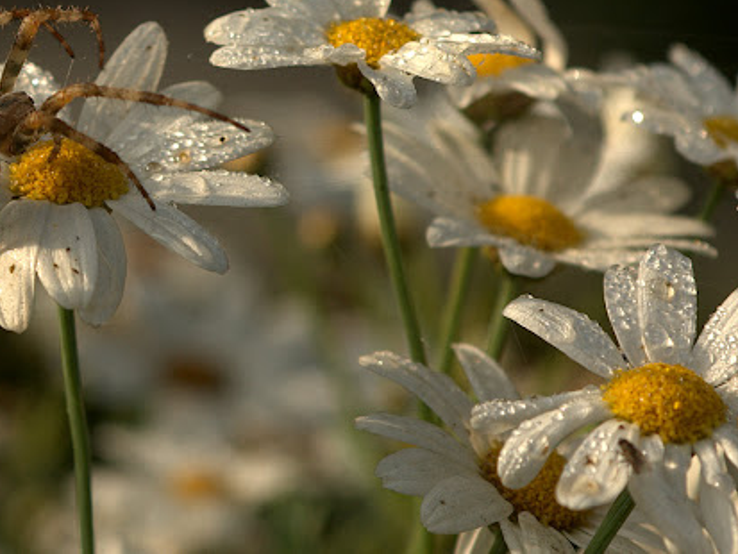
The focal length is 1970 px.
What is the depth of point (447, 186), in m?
0.208
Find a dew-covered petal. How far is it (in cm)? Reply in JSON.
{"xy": [15, 261], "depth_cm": 18.5}
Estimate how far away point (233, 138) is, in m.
0.195
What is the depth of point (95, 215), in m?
0.190
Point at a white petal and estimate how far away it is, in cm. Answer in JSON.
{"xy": [569, 333], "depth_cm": 17.7}
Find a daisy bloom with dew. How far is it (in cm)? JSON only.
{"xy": [97, 192], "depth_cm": 19.2}
